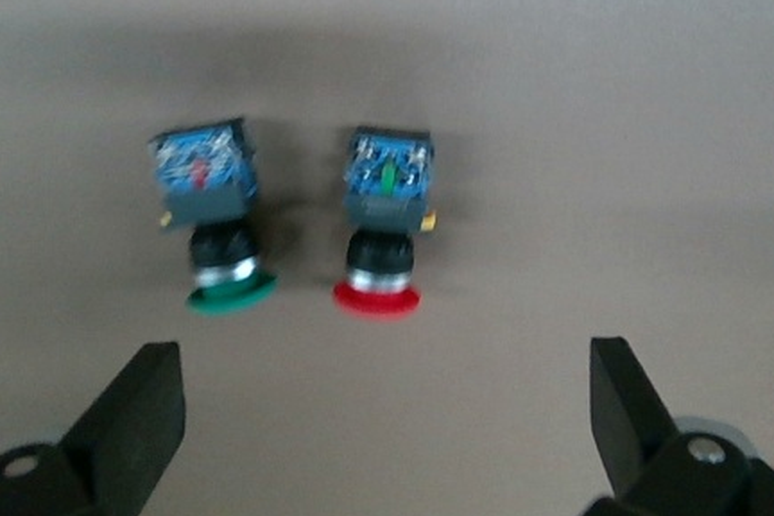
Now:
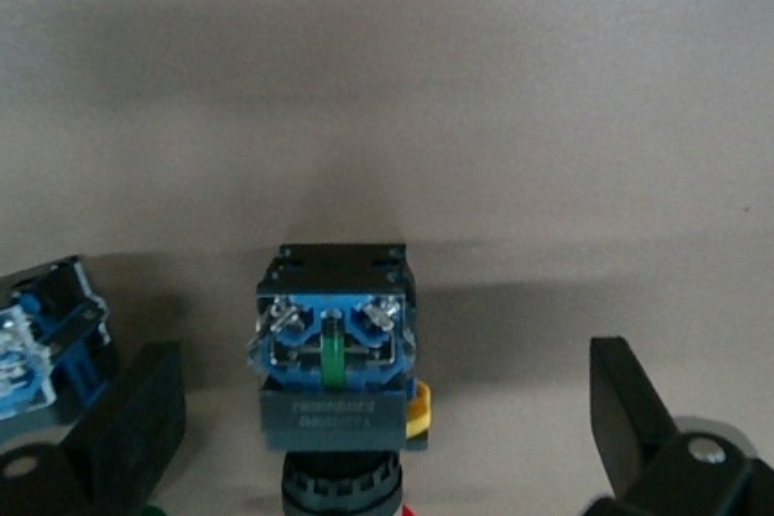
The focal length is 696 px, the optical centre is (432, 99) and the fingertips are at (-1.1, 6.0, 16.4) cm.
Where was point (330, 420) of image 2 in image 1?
[382, 212]
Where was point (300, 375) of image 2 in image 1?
[368, 186]
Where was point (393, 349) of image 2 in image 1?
[420, 178]
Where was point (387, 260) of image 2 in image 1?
[421, 136]
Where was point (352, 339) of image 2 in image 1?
[399, 170]
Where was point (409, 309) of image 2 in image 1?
[431, 157]
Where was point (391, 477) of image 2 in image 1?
[408, 255]
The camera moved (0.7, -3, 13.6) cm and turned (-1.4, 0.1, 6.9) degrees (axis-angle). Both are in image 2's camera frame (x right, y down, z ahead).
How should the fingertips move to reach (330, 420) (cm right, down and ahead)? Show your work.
Same point in image 1: (382, 212)
Lens distortion: small
Corrected for the turn = (382, 212) rotated by (1.4, -0.1, -6.9) degrees = (394, 200)
Shift in y = 200 − 420 = -220 px
Pixels from centre = 200 − 99 = 101 px
Depth = (focal length × move down − pixels from centre × move ahead) ÷ shift = (696 × (-3) − 101 × 13.6) ÷ (-220) = (-2088 − 1373.6) ÷ (-220) = -3461.6 ÷ (-220) = 15.7 cm
Right of the camera = (x − centre x) × depth ÷ focal length = (330 − 432) × 15.7 ÷ 696 = -2.3 cm
Down from the camera = (y − centre y) × depth ÷ focal length = (420 − 99) × 15.7 ÷ 696 = 7.2 cm
From the fingertips = (right, down, depth) − fingertips = (-2.3, 7.2, 15.7) − (-1.1, 6.0, 16.4) = (-1.2, 1.2, -0.7) cm
Would the fingertips close on that exact spot? maybe
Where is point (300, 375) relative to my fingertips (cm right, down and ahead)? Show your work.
Same point in image 1: (368, 186)
Lens distortion: small
Corrected for the turn = (368, 186) rotated by (1.4, -0.1, -6.9) degrees = (377, 176)
Shift in y = 176 − 375 = -199 px
Pixels from centre = 176 − 99 = 77 px
Depth = (focal length × move down − pixels from centre × move ahead) ÷ shift = (696 × (-3) − 77 × 13.6) ÷ (-199) = (-2088 − 1047.2) ÷ (-199) = -3135.2 ÷ (-199) = 15.8 cm
Right of the camera = (x − centre x) × depth ÷ focal length = (300 − 432) × 15.8 ÷ 696 = -3.0 cm
Down from the camera = (y − centre y) × depth ÷ focal length = (375 − 99) × 15.8 ÷ 696 = 6.3 cm
From the fingertips = (right, down, depth) − fingertips = (-3.0, 6.3, 15.8) − (-1.1, 6.0, 16.4) = (-1.9, 0.3, -0.6) cm
Would the fingertips close on that exact spot? yes
